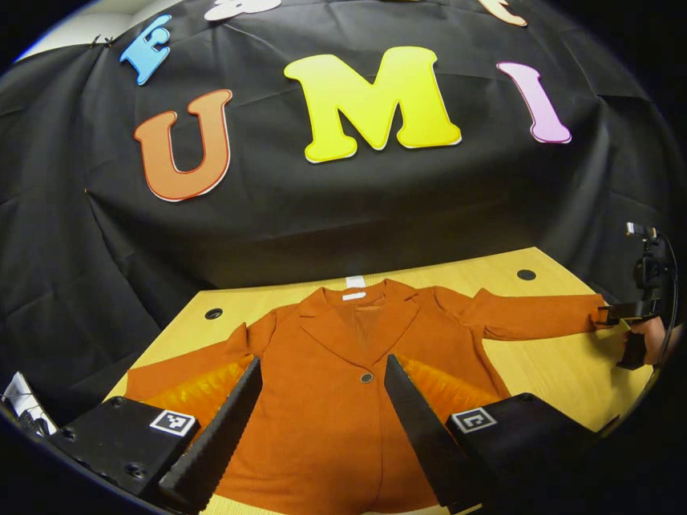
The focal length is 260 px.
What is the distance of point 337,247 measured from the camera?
630mm

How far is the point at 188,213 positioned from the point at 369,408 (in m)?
0.634

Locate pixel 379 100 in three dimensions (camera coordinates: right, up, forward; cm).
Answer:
(8.3, 37.3, 44.0)

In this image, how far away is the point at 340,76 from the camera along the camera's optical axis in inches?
16.52

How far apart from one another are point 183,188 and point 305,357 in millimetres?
543

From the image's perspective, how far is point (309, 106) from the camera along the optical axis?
454 mm

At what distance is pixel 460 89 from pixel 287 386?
76.6 centimetres

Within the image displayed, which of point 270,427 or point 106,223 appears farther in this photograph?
point 106,223

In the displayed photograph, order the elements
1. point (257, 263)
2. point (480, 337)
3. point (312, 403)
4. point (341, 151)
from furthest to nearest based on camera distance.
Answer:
point (257, 263), point (341, 151), point (480, 337), point (312, 403)

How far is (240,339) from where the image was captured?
48.0 cm

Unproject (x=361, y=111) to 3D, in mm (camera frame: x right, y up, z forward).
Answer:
(43, 346, 455)

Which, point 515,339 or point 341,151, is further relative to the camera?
point 341,151

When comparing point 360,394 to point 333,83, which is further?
point 333,83

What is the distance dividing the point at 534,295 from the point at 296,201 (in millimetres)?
610

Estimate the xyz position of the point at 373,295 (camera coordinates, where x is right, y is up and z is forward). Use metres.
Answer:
(0.071, -0.101, 0.597)

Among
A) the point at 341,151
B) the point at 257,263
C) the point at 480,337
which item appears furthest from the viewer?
the point at 257,263

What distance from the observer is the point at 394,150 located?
495 millimetres

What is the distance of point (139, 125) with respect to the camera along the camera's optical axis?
459 millimetres

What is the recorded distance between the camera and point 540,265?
0.572 meters

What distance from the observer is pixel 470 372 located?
0.329 metres

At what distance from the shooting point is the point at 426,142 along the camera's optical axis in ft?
1.560

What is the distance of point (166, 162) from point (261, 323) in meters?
0.537

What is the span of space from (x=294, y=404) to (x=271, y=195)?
48.2 cm
